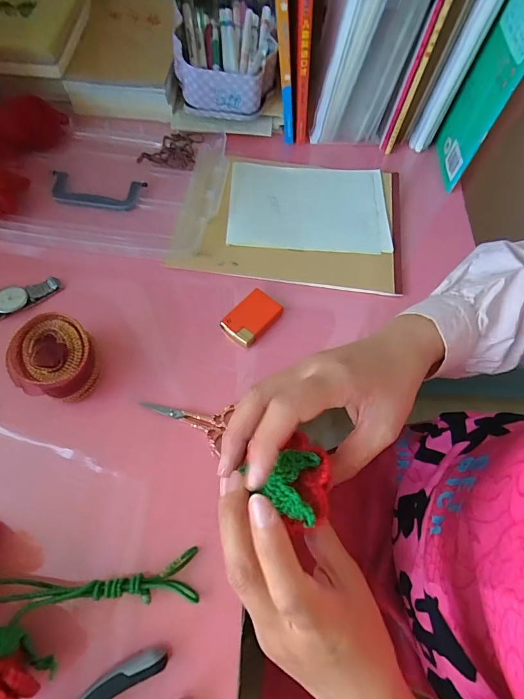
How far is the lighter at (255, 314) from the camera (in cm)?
38.4
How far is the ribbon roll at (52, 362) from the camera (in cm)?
33.5
